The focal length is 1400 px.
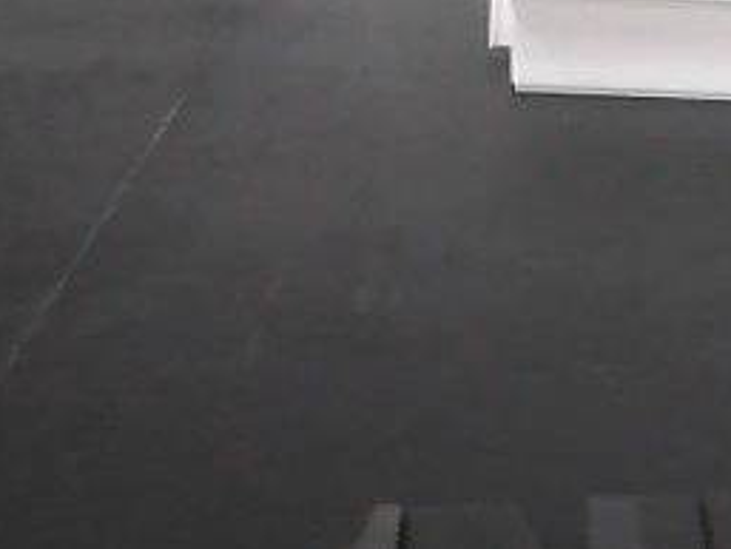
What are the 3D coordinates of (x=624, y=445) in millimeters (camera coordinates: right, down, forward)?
(72, 48, 384)

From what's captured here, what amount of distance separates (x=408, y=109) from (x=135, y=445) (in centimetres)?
22.9

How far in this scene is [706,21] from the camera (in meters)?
0.555

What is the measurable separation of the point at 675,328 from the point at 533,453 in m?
0.077

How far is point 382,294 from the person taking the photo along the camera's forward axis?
458 millimetres

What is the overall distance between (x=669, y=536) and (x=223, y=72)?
535 millimetres

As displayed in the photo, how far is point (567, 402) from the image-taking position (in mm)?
402

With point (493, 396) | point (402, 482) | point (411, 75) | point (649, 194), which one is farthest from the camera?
point (411, 75)

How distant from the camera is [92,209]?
1.694ft

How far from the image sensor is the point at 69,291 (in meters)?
0.469

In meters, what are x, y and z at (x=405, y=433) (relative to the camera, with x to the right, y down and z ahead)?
(0.012, 0.045, 0.395)

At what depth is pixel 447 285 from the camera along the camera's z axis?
460mm

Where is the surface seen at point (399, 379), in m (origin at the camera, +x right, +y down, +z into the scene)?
(0.010, 0.031, 0.417)

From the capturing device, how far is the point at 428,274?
46.8 cm

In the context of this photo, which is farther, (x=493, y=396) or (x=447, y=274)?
(x=447, y=274)

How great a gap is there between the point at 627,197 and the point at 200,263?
0.155 m

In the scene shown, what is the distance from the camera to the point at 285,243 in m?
0.489

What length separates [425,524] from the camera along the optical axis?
0.109m

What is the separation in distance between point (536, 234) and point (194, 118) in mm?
167

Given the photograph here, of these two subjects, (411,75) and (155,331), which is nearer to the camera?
(155,331)

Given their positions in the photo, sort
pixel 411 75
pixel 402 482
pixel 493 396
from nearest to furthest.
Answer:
pixel 402 482, pixel 493 396, pixel 411 75

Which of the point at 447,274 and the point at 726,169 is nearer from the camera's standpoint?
the point at 447,274

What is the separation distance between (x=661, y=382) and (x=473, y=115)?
197mm
